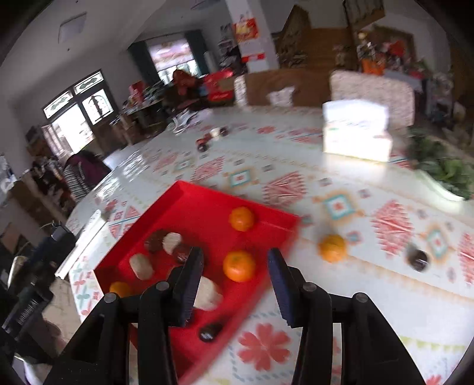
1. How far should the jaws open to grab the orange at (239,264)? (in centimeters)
4 centimeters
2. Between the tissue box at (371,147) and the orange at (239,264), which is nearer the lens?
The orange
